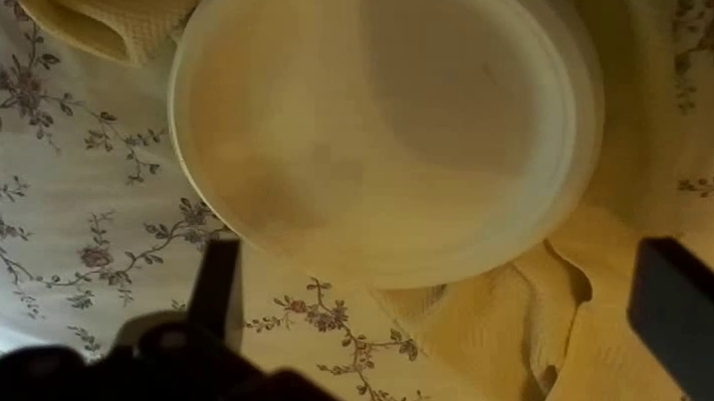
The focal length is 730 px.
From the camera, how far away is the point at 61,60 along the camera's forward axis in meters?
0.48

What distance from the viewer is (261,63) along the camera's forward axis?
1.429 ft

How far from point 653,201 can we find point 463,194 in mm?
118

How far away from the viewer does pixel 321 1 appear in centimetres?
41.4

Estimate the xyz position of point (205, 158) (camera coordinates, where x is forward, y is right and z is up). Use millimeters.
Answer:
(466, -98, 27)

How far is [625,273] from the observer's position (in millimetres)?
501

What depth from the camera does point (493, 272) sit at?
1.716 ft

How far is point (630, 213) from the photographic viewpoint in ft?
1.59

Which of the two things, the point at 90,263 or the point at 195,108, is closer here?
the point at 195,108

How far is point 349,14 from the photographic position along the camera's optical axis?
1.376ft

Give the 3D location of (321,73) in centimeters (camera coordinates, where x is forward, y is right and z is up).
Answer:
(44.2, -2.2, 7.8)

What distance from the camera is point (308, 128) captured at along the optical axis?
465 millimetres

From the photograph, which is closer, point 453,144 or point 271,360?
point 453,144

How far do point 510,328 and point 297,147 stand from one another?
8.31 inches

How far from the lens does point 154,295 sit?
579 mm

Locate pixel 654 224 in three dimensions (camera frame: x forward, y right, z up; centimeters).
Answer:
(48.5, 19.0, -1.5)

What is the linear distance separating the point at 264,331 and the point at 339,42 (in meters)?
0.26

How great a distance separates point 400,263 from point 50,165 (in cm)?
26.8

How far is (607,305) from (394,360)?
0.16m

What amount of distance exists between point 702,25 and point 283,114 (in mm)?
243

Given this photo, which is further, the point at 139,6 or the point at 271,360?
the point at 271,360
